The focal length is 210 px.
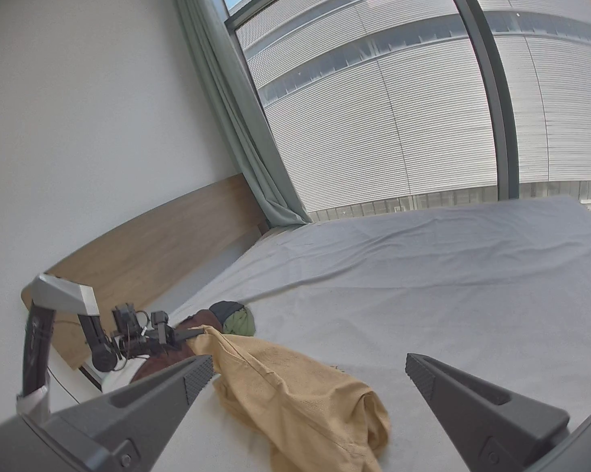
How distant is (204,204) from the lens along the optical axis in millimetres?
1231

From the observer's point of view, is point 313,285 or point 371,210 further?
point 371,210

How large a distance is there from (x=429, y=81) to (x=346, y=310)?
1.23 metres

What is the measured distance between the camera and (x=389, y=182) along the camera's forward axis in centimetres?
118.2

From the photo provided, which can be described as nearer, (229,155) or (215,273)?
(215,273)

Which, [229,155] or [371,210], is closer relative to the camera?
[371,210]

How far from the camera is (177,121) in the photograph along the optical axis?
116.3cm

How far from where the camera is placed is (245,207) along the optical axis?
149.1 centimetres

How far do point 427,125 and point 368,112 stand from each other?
340mm

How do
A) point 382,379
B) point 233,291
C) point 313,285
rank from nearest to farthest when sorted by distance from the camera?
1. point 382,379
2. point 313,285
3. point 233,291

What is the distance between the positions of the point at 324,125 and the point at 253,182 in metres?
0.59

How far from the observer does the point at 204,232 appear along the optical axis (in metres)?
1.20

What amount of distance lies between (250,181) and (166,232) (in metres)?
0.65

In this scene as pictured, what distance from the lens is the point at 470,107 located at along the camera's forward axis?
2.630ft

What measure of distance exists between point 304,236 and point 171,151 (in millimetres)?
967

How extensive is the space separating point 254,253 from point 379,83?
123.4cm

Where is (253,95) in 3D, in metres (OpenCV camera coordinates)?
(-0.278, -0.914, 1.219)

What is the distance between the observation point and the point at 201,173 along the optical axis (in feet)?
4.21

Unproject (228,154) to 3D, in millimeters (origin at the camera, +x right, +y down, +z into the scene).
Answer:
(-499, -601, 1467)

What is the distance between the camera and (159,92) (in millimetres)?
1053

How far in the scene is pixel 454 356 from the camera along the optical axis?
30.7 centimetres

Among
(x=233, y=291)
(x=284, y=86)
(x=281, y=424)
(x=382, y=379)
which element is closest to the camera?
(x=281, y=424)

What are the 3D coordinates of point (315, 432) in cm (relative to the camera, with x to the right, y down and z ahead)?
(2.5, 28.9, 23.0)
